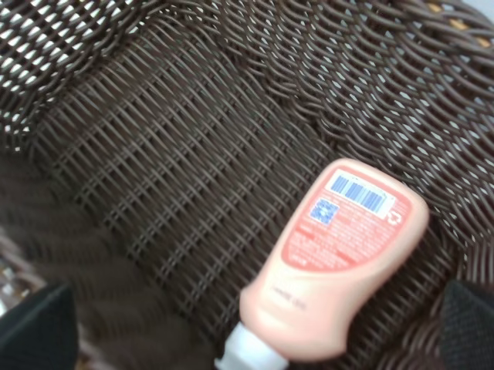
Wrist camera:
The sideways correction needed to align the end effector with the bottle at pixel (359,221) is 5.2 cm to the right.
